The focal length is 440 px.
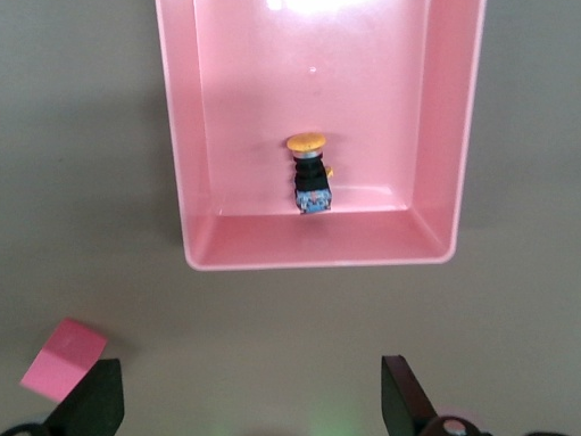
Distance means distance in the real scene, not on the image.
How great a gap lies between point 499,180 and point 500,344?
22.3cm

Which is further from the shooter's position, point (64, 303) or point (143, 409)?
point (143, 409)

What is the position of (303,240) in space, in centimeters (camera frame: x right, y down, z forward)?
(1.2, 2.2, 43.7)

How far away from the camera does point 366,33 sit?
41.5 centimetres

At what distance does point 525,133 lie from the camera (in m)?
0.46

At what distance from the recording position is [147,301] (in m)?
0.53

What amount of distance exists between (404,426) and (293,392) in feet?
1.64

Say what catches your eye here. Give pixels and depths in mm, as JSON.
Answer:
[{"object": "tray", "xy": [314, 245], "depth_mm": 430}]

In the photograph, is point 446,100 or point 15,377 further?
point 15,377

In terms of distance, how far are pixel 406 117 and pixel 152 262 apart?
0.32 m

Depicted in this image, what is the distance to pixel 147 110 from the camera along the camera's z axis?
439 millimetres

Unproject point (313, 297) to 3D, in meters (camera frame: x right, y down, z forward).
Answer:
(0.027, 0.095, 0.533)

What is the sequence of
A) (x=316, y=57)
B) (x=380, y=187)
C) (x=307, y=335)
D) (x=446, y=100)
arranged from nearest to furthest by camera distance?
(x=446, y=100) < (x=316, y=57) < (x=380, y=187) < (x=307, y=335)

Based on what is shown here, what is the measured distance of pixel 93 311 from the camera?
534 millimetres

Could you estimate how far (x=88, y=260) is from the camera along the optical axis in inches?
19.91

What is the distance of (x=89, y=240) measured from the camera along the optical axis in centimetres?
49.6

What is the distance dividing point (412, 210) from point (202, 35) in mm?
280

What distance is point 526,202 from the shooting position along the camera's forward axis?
489 millimetres
